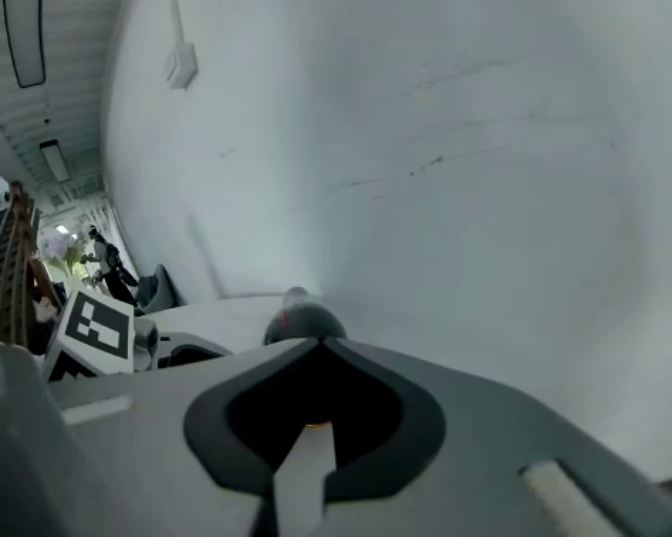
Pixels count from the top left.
> Which object, the surface at (x=509, y=174) or the surface at (x=505, y=262), has more distance to the camera?
surface at (x=505, y=262)
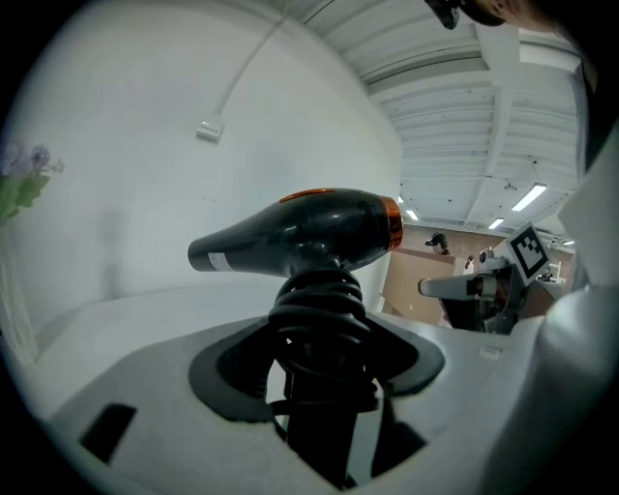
> Which object, the surface at (x=372, y=201) or the surface at (x=252, y=176), has more distance to the camera?
surface at (x=252, y=176)
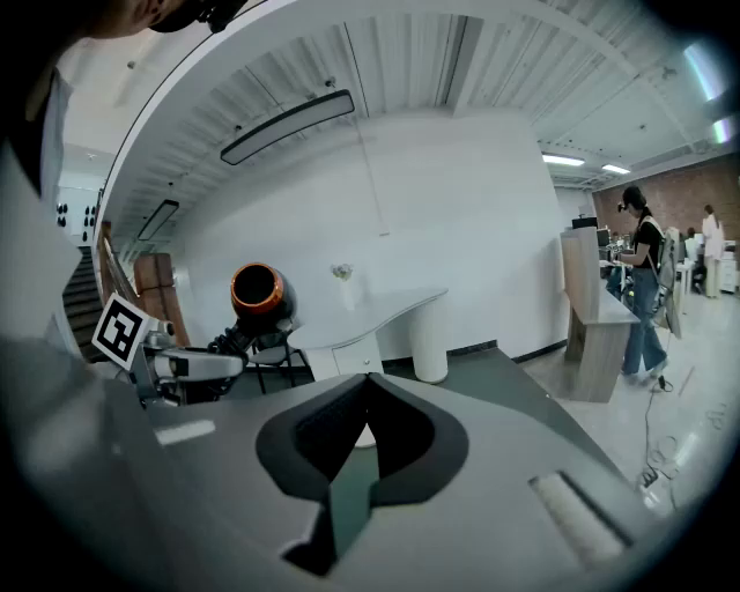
> Which object, the surface at (x=398, y=248) or the surface at (x=348, y=297), has more distance to the camera?
surface at (x=398, y=248)
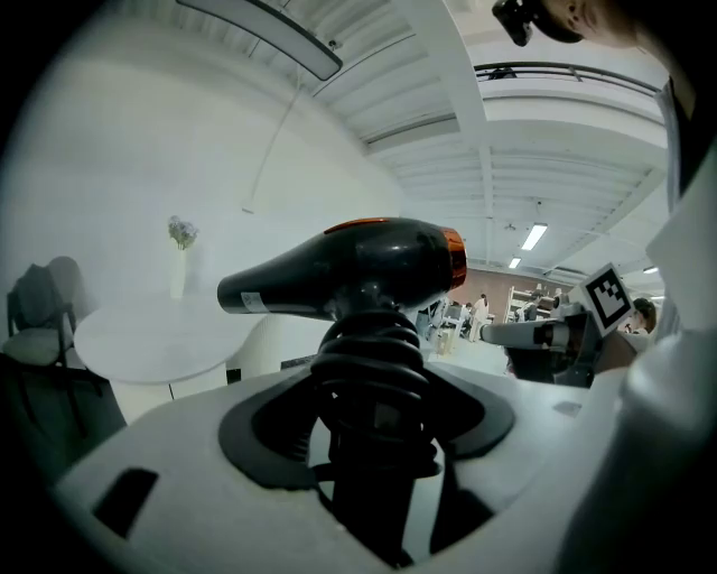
> Which object, the surface at (x=318, y=142) or the surface at (x=497, y=260), has more distance to the camera?
surface at (x=497, y=260)
